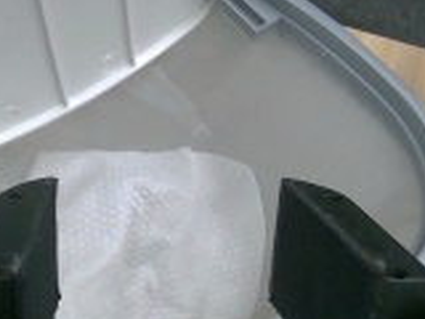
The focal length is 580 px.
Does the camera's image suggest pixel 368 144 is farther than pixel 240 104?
No

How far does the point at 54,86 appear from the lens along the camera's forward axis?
0.689 feet

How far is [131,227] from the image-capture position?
0.780 ft

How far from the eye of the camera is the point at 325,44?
218 mm

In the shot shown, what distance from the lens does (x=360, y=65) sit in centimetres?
21.3

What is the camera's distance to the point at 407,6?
5.105ft

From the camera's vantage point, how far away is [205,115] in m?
0.257

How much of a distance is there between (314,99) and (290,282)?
0.134 m

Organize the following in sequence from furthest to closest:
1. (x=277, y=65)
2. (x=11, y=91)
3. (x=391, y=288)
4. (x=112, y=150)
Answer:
(x=112, y=150), (x=277, y=65), (x=11, y=91), (x=391, y=288)

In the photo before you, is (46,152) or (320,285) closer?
(320,285)

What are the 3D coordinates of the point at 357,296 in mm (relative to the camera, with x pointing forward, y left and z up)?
(80, -19, -18)

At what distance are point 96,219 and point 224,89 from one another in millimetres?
76

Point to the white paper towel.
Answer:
(152, 277)

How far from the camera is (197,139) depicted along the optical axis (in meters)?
0.262

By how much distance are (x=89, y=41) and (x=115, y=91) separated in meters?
0.035

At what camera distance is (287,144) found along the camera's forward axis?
23.9cm

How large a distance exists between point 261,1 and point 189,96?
51 millimetres

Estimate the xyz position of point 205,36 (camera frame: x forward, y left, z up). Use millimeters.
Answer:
(242, 4, 51)
